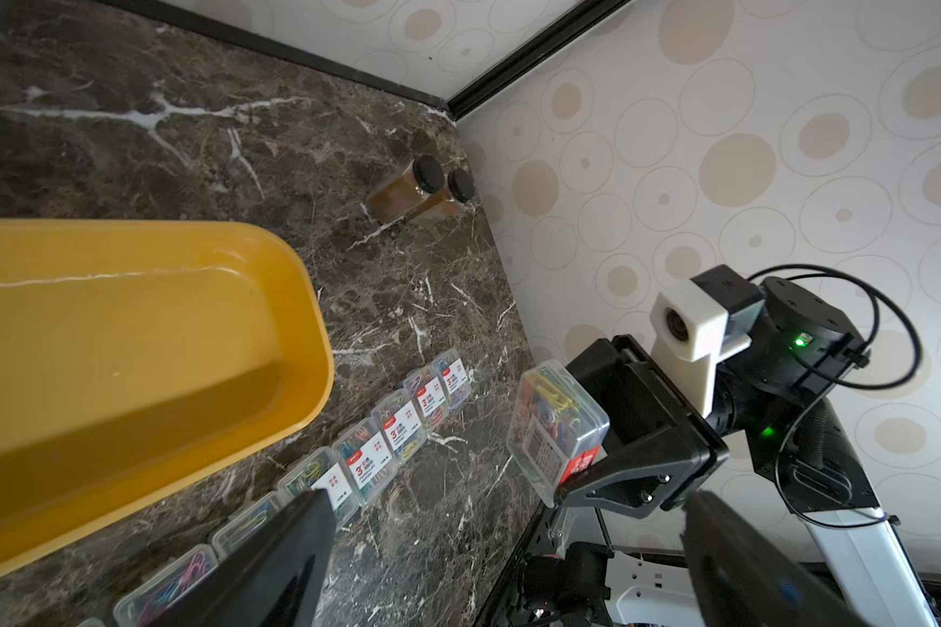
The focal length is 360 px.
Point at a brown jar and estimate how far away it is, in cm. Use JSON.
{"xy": [418, 178], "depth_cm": 44.2}
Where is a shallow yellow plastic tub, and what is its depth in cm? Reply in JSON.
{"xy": [162, 359], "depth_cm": 28.0}
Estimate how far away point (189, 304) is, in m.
0.301
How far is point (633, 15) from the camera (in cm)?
60.7
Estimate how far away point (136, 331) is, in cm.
27.1
